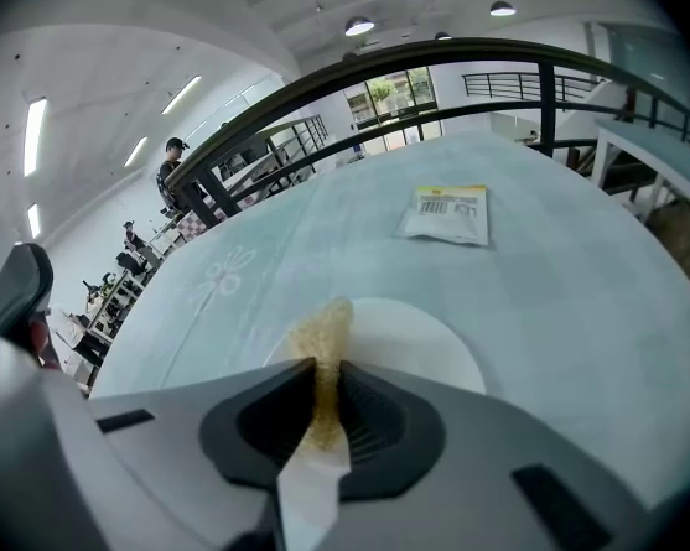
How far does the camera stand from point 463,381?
90 millimetres

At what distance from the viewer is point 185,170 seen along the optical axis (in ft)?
1.69

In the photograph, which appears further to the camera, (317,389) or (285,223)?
(285,223)

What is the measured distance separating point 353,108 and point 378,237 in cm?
636.0

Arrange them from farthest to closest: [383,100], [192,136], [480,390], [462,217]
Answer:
[383,100], [192,136], [462,217], [480,390]

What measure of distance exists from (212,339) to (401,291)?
229 mm

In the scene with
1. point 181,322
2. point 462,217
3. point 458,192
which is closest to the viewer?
point 462,217

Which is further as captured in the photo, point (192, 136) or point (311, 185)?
point (192, 136)

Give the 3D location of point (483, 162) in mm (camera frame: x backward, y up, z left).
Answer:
(-239, 179, -227)

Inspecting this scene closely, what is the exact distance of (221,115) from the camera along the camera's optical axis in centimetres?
290.7

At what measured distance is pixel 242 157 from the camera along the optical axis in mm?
2147

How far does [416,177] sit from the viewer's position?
272 millimetres

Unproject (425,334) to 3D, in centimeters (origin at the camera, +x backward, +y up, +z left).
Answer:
(-11.7, -3.9, -5.3)

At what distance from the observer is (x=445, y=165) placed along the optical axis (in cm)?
26.9

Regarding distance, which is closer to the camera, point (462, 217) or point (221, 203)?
point (462, 217)

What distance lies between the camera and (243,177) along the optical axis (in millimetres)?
1081

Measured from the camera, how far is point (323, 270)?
0.683 ft

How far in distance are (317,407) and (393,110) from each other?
6583 millimetres

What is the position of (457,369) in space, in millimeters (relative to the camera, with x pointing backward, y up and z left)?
(-96, -55, -67)

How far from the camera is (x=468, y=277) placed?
0.461 ft

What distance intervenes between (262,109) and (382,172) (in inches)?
17.96

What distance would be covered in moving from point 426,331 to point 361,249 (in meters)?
0.12
